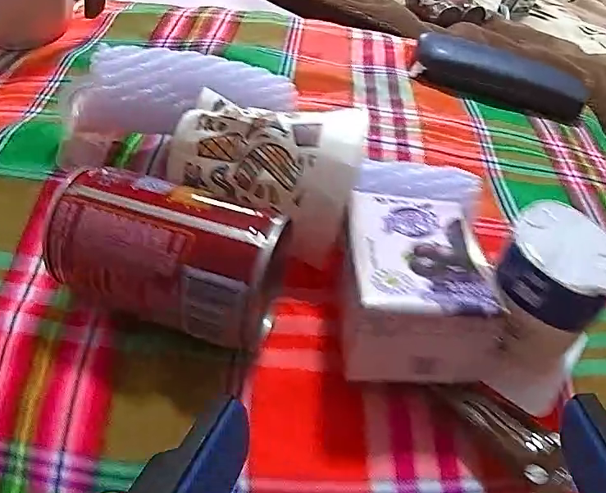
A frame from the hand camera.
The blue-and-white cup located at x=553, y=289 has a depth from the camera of 15.1 centimeters.
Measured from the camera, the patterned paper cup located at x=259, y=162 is 19.9 centimeters away.
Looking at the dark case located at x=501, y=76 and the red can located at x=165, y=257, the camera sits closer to the red can.
